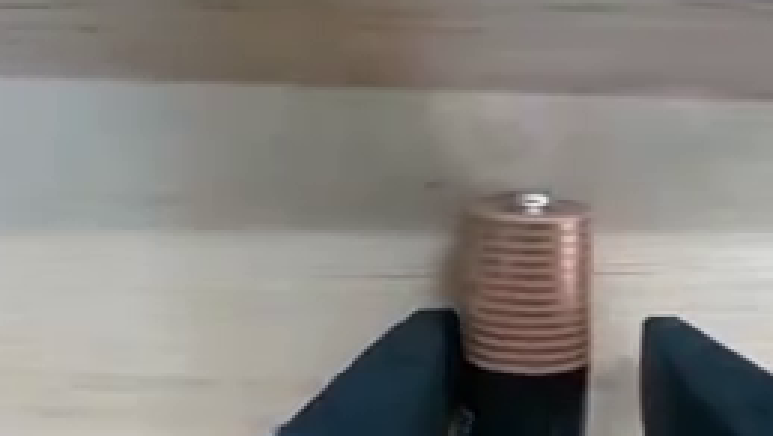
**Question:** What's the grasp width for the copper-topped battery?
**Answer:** 0.5 inches

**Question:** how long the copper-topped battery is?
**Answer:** 0.7 inches

